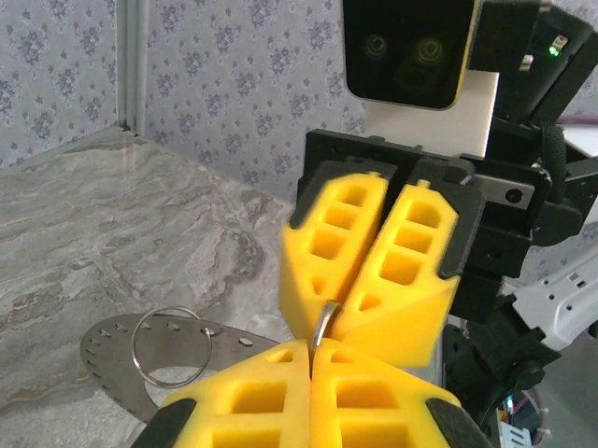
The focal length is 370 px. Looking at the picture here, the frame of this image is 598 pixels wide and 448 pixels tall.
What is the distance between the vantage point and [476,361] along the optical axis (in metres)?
0.445

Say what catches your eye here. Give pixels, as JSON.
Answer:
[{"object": "keyring", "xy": [323, 325]}]

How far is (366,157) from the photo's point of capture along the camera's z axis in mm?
150

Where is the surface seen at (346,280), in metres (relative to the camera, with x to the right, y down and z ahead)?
(0.012, 0.016, 0.105)

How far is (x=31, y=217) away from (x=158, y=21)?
441mm

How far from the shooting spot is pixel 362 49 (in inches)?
5.16

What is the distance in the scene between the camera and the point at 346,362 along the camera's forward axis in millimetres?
78

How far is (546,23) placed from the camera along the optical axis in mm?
164

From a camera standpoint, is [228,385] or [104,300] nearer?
[228,385]

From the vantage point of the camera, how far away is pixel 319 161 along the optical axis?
0.160 m

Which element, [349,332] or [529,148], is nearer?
[349,332]

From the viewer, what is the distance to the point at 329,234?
115mm

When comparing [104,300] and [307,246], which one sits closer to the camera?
[307,246]

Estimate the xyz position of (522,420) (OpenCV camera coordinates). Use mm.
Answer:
(291, 260, 480)

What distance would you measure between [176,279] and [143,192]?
0.205 m

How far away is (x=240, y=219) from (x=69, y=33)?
0.426 m

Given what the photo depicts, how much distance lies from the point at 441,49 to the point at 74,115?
2.496 ft

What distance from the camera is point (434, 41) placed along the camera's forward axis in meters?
0.119
